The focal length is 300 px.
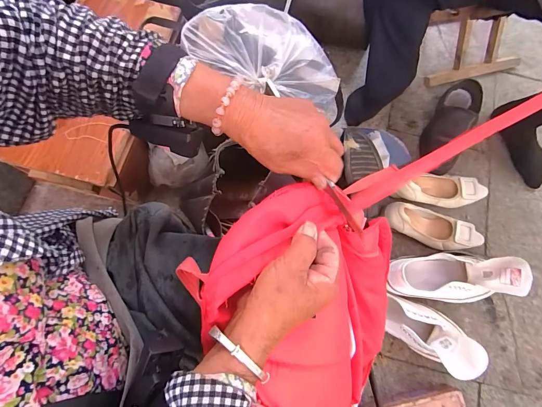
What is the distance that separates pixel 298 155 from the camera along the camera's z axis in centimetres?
27.9

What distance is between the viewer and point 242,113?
0.270m

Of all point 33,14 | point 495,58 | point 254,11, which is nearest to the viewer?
point 33,14

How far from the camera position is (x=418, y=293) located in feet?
2.133

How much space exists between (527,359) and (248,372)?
30.83 inches

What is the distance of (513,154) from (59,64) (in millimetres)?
991

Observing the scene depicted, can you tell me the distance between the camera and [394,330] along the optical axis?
636 mm

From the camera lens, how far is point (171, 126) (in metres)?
0.297

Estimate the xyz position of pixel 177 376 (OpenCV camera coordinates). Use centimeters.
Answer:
(-7.2, 13.3, 23.4)

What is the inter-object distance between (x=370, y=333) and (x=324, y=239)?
0.308m

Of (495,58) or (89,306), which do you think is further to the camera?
(495,58)

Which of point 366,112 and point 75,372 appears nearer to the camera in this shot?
point 75,372

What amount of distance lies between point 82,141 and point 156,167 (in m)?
0.151

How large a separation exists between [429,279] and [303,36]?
1.918ft

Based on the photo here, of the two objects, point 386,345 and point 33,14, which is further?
point 386,345

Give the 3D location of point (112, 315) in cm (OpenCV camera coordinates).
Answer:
(-15.5, 10.9, 29.6)

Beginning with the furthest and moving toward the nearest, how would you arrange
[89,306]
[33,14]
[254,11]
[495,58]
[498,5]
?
1. [495,58]
2. [498,5]
3. [254,11]
4. [89,306]
5. [33,14]

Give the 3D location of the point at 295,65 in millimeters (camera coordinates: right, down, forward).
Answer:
(48, -268, 593)

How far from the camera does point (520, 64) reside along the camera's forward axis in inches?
35.18

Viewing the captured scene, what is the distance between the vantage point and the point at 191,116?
272 mm

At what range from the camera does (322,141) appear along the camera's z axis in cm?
27.7

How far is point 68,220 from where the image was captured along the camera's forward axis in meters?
0.338

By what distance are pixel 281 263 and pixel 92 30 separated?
0.240m
